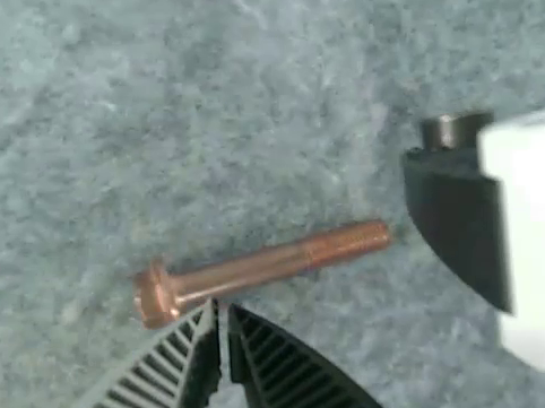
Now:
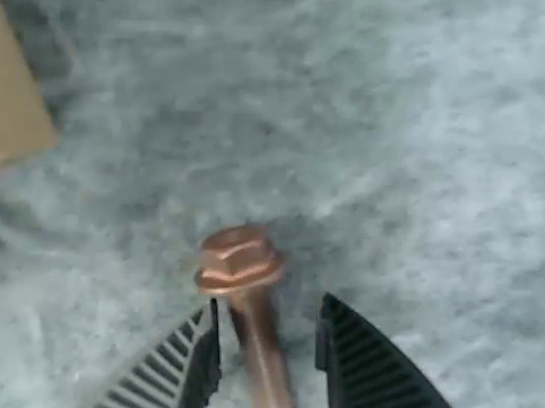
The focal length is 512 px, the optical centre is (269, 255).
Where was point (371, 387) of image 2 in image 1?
on the gripper
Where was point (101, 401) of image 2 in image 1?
on the gripper
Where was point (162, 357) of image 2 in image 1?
on the gripper
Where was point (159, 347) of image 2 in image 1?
on the gripper
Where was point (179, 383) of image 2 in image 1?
on the gripper
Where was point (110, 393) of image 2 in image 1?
on the gripper
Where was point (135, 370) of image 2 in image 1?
on the gripper
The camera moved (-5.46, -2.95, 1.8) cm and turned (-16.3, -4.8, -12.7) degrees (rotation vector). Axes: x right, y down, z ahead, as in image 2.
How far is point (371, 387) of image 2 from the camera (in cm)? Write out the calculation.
In image 1: it moves with the camera, so can't triangulate
Estimated depth: about 9.5 cm
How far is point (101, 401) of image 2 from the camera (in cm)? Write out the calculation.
In image 1: it moves with the camera, so can't triangulate
Estimated depth: about 9.4 cm
